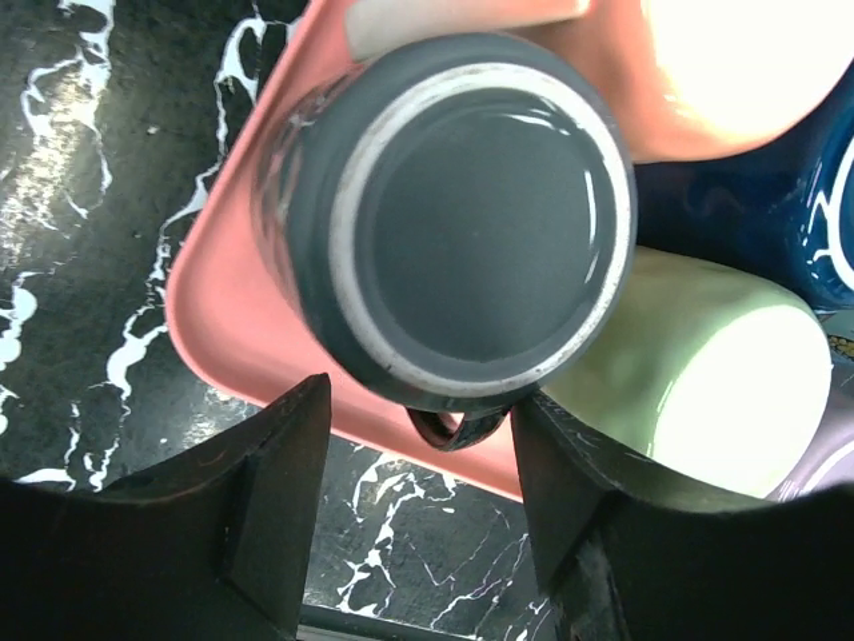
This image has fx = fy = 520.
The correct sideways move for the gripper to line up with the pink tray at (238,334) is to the left.
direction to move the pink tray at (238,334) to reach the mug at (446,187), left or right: right
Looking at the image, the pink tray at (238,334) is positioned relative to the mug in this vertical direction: down.
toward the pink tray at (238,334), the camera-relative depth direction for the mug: farther
